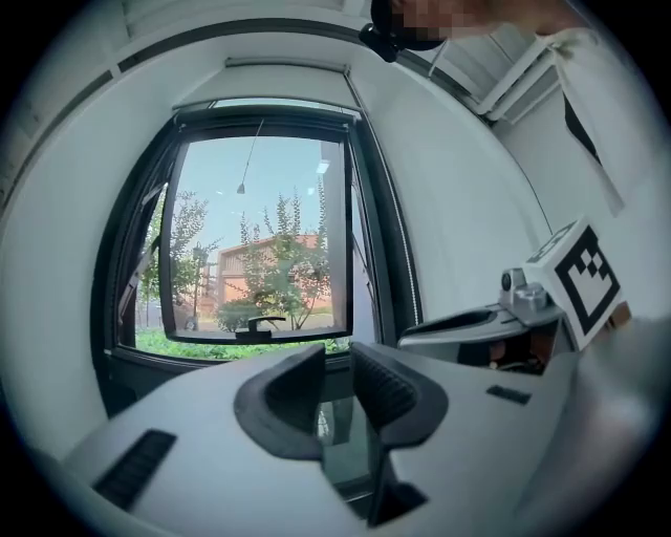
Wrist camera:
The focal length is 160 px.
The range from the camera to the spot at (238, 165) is 47.2 centimeters.
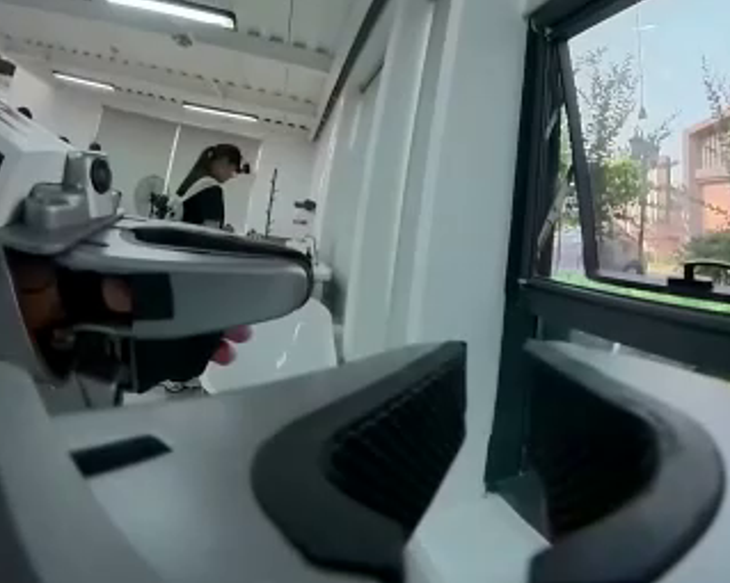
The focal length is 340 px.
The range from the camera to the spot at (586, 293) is 65.0 centimeters.
